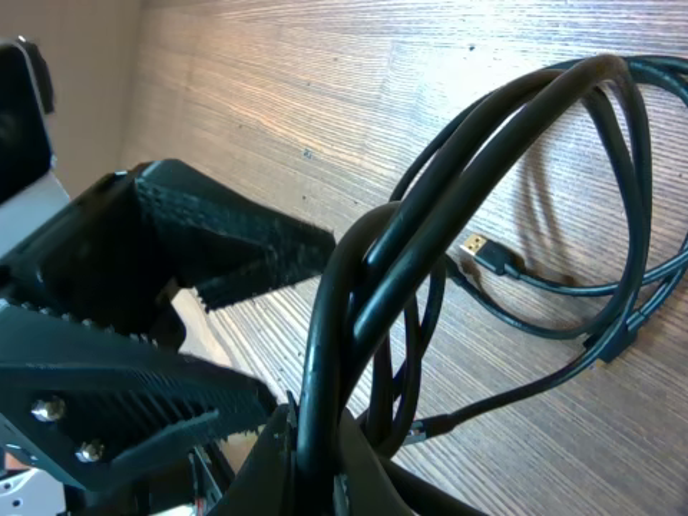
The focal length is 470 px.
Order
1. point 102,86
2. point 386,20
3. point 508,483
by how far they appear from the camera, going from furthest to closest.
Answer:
1. point 102,86
2. point 386,20
3. point 508,483

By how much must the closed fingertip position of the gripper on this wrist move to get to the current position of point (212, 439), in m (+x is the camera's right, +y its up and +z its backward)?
(-0.029, -0.014, -0.027)

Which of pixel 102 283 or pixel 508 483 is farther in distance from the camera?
pixel 508 483

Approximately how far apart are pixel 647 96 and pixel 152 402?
0.24m

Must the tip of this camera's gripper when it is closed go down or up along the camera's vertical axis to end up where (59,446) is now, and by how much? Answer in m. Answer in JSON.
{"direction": "down", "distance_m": 0.018}

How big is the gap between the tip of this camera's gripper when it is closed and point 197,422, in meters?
0.04

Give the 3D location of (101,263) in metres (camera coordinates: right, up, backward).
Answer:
(-0.085, -0.002, -0.157)

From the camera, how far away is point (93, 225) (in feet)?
0.50

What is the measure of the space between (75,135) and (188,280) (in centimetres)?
74.8

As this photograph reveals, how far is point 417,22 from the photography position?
1.059 feet

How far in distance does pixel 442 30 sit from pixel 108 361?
0.29 meters

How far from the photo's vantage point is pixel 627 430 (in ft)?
0.74

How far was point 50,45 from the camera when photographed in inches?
27.73

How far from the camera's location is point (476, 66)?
0.29 metres

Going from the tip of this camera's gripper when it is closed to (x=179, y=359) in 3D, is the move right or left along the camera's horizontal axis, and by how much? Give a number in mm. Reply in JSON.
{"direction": "left", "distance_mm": 35}

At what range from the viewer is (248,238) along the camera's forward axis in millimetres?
162

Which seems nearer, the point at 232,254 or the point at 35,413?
the point at 35,413

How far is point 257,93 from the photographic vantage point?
0.48 metres

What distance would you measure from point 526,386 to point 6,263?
0.25m

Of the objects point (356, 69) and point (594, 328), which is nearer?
point (594, 328)

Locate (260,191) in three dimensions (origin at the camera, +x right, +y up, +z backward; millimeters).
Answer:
(-86, 68, -469)

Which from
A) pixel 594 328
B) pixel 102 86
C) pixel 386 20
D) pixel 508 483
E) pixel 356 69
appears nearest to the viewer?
pixel 594 328

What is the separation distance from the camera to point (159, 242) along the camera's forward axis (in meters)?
0.18

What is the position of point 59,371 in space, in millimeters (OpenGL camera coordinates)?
(-69, -28, -108)

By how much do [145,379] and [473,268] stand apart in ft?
0.72

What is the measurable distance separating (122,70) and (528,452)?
833mm

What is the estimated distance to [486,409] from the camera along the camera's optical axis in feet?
0.91
